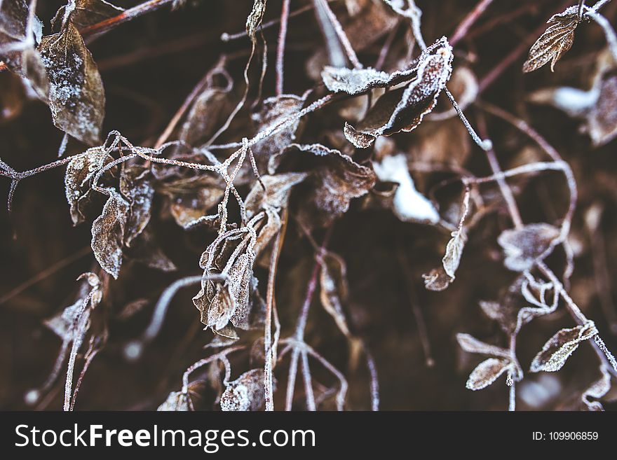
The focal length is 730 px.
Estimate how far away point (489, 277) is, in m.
0.367
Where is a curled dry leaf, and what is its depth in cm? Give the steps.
Pixel: (73, 85)
Endpoints: (62, 26), (89, 144)
Span in pixels = √((89 − 62)² + (144 − 26)²) = 121 px
True span ≈ 4.6 cm
Depth = focal length × true span ÷ span in pixels = 730 × 4.6 ÷ 121 = 27.8 cm
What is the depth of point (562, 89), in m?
0.356
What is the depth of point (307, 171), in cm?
29.5
